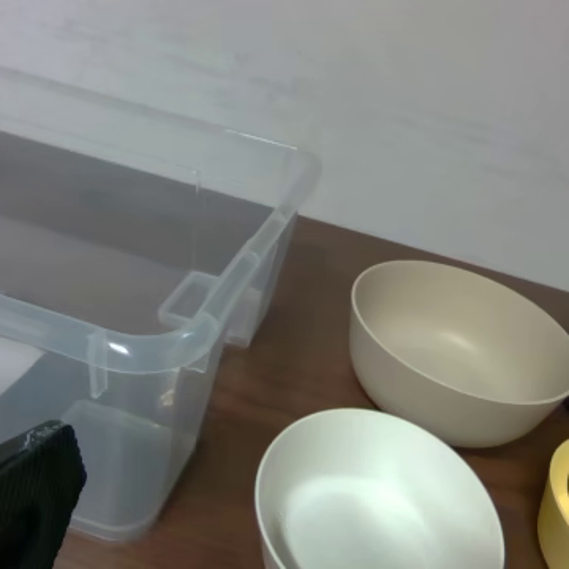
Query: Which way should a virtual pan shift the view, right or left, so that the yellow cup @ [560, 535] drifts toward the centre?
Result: right
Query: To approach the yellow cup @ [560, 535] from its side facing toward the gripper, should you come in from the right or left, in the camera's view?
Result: left
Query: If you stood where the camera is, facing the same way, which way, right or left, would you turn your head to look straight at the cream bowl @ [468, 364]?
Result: right
